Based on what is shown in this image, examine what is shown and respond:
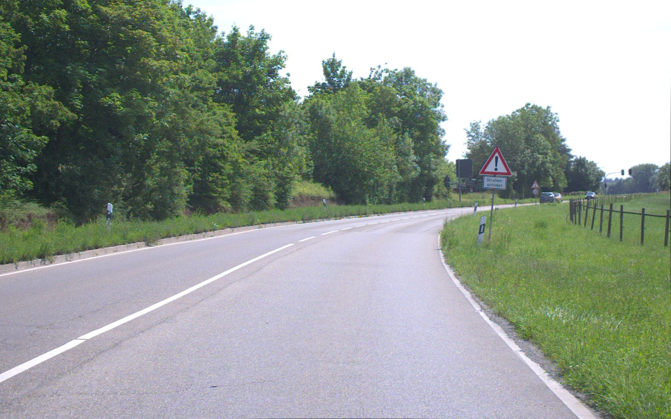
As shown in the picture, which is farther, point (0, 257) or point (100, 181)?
point (100, 181)

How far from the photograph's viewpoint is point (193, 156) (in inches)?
2231

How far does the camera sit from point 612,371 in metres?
8.93

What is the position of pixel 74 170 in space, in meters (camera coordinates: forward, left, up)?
(40.72, 8.78, 1.18)

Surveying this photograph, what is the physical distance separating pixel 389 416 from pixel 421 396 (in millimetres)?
778

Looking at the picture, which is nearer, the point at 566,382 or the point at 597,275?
the point at 566,382

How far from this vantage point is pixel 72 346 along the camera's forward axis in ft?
36.3

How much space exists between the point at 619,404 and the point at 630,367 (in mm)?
896

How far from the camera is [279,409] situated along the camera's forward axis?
26.8 feet

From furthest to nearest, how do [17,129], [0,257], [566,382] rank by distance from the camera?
[17,129], [0,257], [566,382]

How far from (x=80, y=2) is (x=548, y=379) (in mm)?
37155

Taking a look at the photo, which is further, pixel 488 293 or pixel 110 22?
pixel 110 22

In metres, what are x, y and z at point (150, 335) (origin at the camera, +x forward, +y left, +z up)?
(11.94, 1.82, -1.29)

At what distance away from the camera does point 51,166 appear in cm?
4223

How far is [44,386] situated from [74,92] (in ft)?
112

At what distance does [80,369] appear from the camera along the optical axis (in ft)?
31.9

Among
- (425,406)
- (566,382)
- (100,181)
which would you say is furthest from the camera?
(100,181)

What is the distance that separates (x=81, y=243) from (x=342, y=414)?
60.1 feet

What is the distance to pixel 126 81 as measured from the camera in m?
43.8

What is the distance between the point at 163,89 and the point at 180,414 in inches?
1486

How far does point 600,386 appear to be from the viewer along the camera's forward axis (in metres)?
8.80

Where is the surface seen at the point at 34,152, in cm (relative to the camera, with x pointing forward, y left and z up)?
(3569, 892, 156)

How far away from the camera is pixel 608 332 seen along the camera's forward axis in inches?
456
